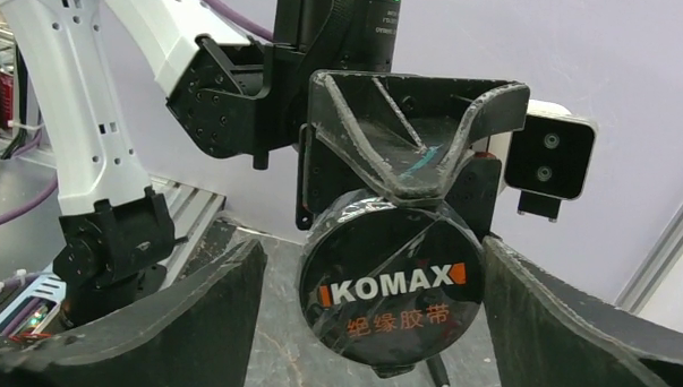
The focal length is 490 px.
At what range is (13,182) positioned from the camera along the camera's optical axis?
26.33 inches

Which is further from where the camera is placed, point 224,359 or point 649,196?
point 649,196

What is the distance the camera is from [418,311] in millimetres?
138

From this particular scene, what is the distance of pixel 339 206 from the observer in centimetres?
14.2

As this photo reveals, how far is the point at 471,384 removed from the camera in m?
0.585

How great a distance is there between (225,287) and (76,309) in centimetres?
42.4

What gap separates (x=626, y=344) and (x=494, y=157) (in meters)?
0.176

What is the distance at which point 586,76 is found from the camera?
2.205ft

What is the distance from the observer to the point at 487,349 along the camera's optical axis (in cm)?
64.9

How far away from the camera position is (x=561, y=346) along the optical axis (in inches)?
3.22

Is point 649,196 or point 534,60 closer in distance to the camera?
point 534,60

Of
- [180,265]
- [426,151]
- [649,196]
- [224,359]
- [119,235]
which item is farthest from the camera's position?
[649,196]

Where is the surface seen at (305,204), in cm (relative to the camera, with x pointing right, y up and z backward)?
(-1.5, -0.5, -20.9)

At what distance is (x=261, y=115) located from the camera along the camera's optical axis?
0.968 ft

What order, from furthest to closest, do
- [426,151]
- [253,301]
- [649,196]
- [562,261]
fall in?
[562,261], [649,196], [426,151], [253,301]

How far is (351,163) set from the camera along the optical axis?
0.517 feet

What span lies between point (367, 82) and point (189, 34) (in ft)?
0.571

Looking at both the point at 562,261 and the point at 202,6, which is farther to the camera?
the point at 562,261

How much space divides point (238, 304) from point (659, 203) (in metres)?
0.827

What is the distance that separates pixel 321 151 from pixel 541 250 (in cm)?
71.2

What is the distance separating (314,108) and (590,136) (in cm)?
14.3

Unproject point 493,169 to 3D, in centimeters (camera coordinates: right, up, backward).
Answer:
(7.4, 1.2, -23.4)

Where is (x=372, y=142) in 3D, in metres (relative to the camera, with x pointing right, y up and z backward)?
(0.010, 0.017, -0.162)
